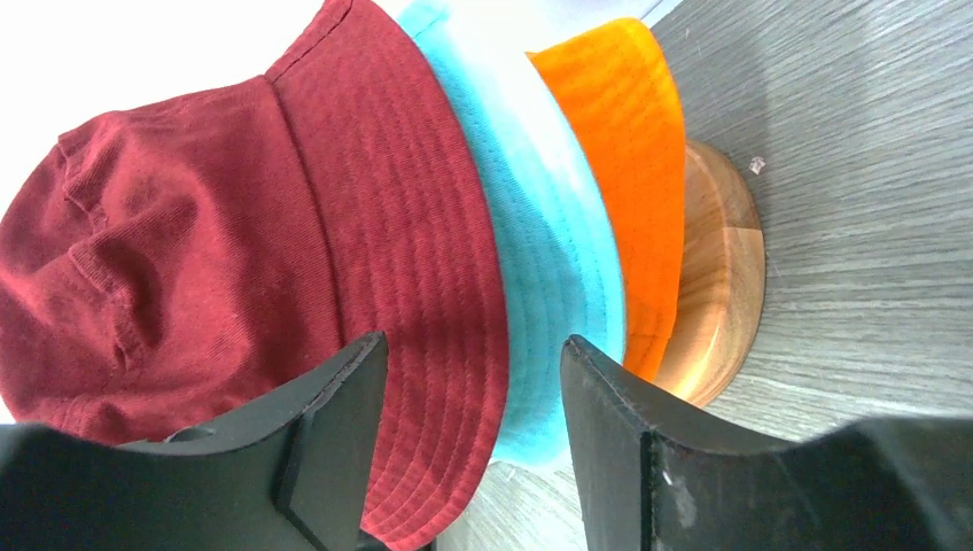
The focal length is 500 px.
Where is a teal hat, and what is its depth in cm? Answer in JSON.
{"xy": [552, 229], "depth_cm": 15.5}
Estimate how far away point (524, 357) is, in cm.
16.9
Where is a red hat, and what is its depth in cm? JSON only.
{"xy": [248, 223], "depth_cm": 15.6}
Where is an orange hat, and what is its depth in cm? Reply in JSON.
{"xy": [602, 71], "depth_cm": 17.1}
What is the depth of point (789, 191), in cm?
20.2
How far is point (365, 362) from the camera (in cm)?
11.9
